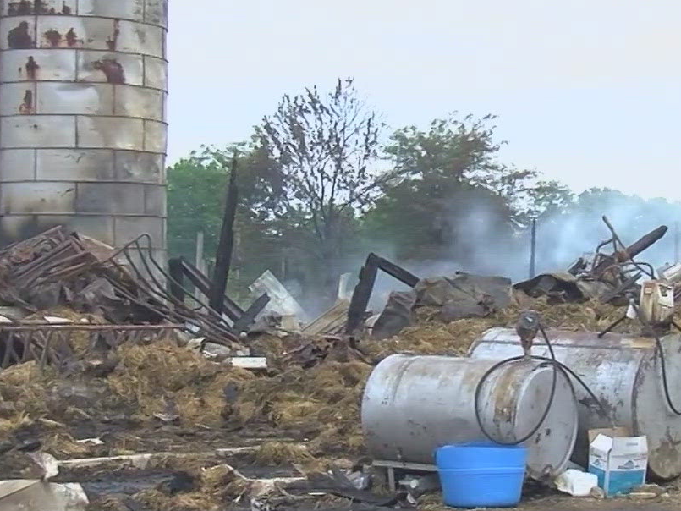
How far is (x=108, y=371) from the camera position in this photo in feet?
62.7

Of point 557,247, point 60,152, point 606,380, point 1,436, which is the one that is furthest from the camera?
point 557,247

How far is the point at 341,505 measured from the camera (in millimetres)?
11433

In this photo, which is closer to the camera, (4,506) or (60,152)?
(4,506)

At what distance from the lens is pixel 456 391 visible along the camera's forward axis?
11569 mm

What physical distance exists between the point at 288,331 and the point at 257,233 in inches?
868

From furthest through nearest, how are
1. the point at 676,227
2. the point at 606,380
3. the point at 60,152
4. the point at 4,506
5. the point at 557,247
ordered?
the point at 557,247 > the point at 676,227 > the point at 60,152 > the point at 606,380 > the point at 4,506

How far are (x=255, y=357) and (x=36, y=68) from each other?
862 cm

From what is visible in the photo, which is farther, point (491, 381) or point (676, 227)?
point (676, 227)

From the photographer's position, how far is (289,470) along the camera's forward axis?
532 inches

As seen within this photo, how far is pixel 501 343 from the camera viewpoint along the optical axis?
13.2 m

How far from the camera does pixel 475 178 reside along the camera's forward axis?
47.0 metres

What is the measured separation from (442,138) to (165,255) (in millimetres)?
21389

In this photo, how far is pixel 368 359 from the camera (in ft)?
62.8

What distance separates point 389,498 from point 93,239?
14941 mm

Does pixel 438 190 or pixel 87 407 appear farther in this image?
pixel 438 190

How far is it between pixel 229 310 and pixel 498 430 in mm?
14831

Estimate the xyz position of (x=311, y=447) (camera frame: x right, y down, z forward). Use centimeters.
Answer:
(-29, 201, 1466)

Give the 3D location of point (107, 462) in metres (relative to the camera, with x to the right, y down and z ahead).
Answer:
(-2.20, 1.97, 13.43)

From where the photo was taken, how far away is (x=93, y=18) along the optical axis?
1015 inches

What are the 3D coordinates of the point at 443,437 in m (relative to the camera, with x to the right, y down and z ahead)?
(0.86, 1.52, 11.53)

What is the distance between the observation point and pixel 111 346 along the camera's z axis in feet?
66.6

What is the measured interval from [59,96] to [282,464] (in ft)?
44.6
